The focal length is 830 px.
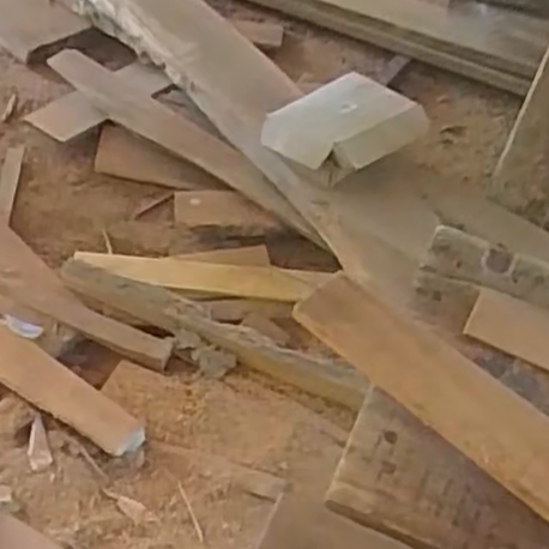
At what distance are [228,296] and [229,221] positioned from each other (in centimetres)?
21.2

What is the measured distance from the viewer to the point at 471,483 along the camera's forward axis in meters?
0.53

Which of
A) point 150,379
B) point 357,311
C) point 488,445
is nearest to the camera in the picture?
point 488,445

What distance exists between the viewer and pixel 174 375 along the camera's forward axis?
1587 mm

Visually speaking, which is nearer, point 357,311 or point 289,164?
point 357,311

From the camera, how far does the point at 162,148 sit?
190.8cm

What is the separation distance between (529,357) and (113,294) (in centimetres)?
112.8

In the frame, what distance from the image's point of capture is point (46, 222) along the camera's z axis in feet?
6.04

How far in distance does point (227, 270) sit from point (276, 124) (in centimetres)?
34.0

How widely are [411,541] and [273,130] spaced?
141.1cm

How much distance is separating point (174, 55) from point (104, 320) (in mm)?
785

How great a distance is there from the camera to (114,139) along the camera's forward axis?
1945mm

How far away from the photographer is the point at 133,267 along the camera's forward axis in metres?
1.77

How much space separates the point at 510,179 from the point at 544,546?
4.859 ft

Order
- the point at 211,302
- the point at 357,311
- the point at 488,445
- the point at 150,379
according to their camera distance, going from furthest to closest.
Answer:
1. the point at 211,302
2. the point at 150,379
3. the point at 357,311
4. the point at 488,445

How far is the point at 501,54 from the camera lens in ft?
7.82

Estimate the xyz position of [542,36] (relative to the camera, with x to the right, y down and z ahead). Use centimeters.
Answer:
(70.7, -62.8, 227.3)

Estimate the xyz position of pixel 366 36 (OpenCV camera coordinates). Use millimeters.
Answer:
(268, -699, 2499)

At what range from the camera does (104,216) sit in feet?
6.14

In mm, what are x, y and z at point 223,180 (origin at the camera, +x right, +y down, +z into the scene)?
(-115, -210, 1867)

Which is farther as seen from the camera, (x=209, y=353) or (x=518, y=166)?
(x=518, y=166)

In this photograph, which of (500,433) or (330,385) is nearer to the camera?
(500,433)

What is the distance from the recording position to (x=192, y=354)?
1.59m
